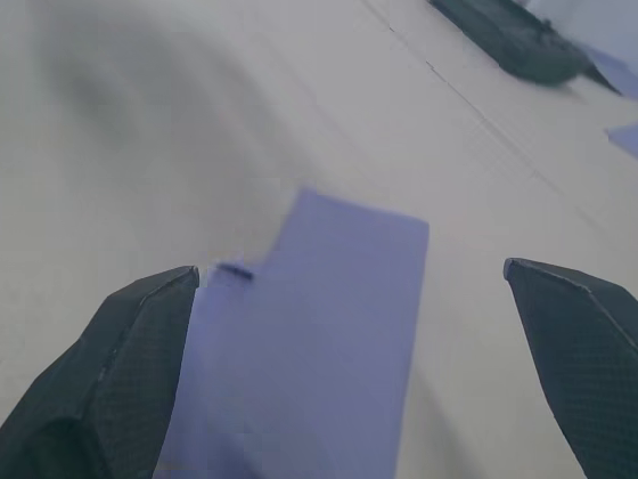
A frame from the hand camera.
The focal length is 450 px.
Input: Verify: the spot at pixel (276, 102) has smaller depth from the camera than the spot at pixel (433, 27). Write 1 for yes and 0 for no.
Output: 1
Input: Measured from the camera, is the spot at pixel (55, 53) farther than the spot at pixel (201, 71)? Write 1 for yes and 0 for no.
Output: 0
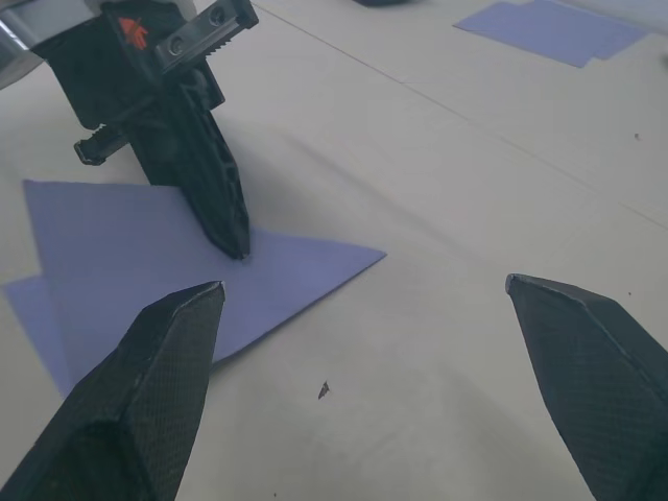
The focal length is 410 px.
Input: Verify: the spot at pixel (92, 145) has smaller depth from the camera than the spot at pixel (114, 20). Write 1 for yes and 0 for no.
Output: 0
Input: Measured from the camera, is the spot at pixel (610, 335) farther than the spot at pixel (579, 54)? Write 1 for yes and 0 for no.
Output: 0
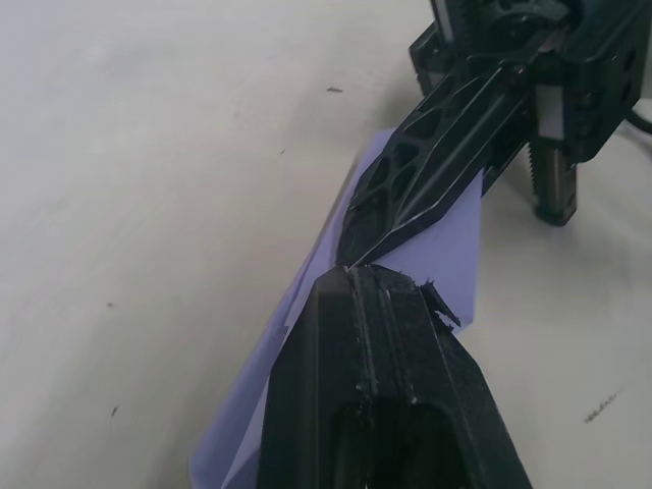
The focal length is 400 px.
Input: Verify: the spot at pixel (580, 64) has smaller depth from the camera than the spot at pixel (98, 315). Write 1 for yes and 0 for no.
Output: 1
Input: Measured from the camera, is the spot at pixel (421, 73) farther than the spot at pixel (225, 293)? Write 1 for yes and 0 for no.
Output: 1
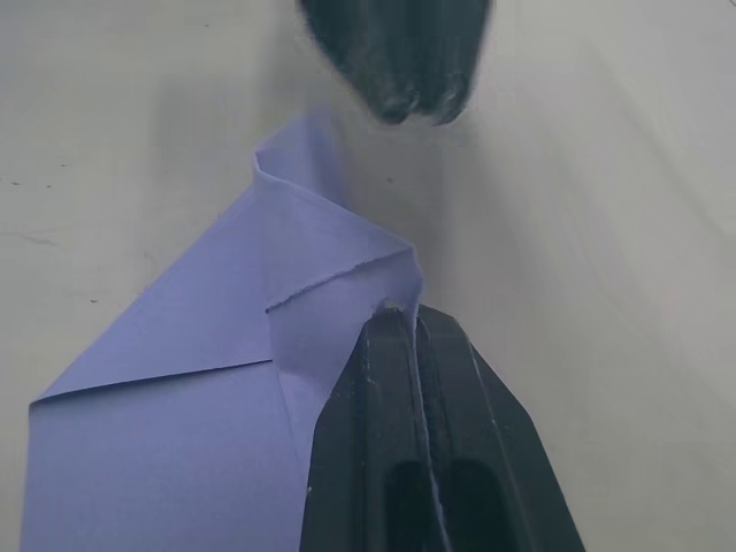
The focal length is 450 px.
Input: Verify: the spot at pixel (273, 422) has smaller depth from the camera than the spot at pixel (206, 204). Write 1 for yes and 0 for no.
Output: 1
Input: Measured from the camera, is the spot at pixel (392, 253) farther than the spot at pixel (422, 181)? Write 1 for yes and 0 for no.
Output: 0
